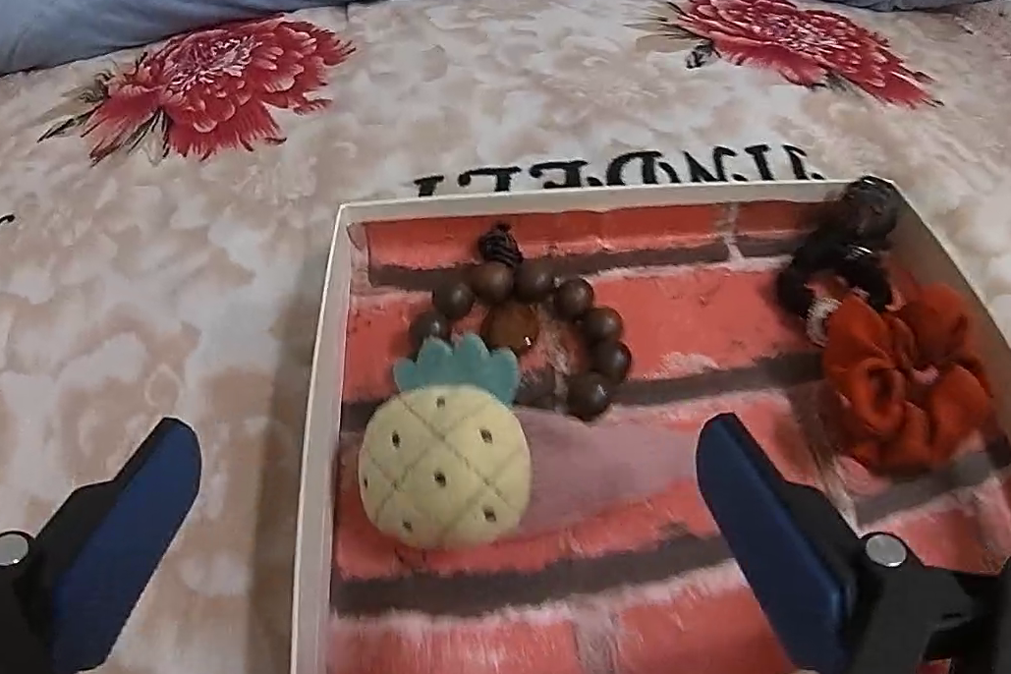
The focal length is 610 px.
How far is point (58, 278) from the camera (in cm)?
32.2
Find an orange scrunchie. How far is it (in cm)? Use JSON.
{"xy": [900, 419], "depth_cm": 19.2}
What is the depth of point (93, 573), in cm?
6.9
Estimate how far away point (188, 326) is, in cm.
28.6
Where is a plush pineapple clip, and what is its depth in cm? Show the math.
Location: (442, 459)
Edge pixels: (361, 451), (523, 434)
Apparent size = sqrt((523 - 361)^2 + (451 - 434)^2) = 163 px
True size ≈ 5.4 cm
Distance = focal length * true size / apparent size = 610 * 5.4 / 163 = 20.2 cm
